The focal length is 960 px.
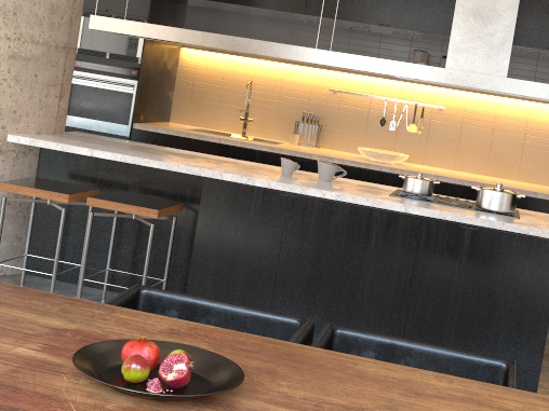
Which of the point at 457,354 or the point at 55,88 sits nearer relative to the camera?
the point at 457,354

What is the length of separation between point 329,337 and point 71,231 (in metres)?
3.54

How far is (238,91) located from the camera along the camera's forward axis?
9.70 metres

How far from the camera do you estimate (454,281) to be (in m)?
5.63

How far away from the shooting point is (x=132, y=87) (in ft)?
29.1

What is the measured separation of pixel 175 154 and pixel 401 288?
1.85 meters

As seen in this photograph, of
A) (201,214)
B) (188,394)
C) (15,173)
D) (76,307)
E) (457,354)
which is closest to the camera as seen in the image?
(188,394)

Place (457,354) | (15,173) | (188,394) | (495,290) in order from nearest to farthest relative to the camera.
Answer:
1. (188,394)
2. (457,354)
3. (495,290)
4. (15,173)

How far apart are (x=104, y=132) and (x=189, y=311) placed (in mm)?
5689

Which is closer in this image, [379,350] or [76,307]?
[76,307]

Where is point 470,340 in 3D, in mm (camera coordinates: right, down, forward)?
(1150, 788, 5639)

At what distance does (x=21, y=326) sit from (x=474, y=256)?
335 cm

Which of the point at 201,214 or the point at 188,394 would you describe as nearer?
the point at 188,394

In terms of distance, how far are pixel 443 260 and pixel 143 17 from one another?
438 cm

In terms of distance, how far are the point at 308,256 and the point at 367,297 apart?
0.43 meters

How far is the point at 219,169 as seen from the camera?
601 centimetres

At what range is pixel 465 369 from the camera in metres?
3.33

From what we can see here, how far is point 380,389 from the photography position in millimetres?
2717

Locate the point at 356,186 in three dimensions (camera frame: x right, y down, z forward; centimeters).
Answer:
(54, -13, 631)

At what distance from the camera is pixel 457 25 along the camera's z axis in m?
5.76

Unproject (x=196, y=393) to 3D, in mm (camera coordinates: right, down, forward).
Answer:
(-193, 466, 2455)

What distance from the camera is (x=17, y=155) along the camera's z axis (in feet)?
21.0

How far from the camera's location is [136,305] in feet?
11.7
